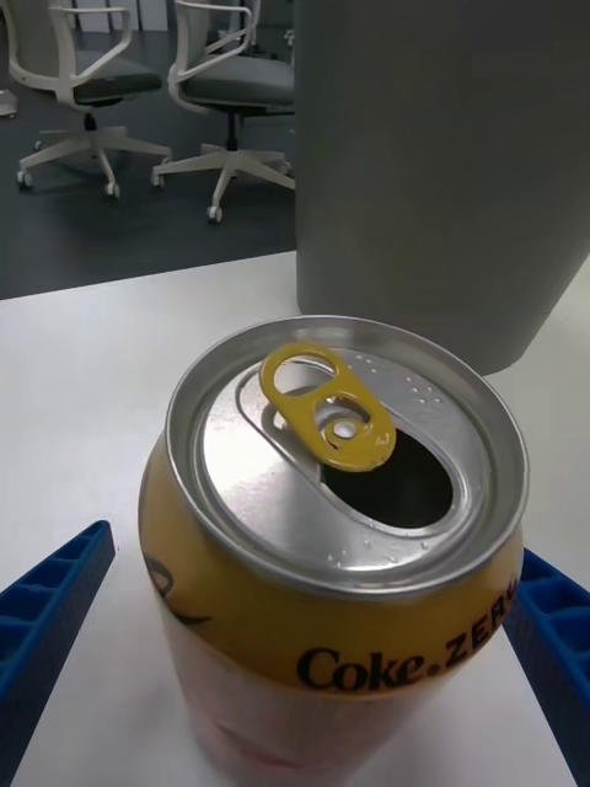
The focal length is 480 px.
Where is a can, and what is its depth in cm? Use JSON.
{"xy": [310, 539], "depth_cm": 6.2}
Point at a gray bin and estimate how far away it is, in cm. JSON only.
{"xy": [457, 176], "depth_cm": 19.1}
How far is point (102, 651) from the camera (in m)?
0.16
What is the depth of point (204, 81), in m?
1.78
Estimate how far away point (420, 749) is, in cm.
14.8
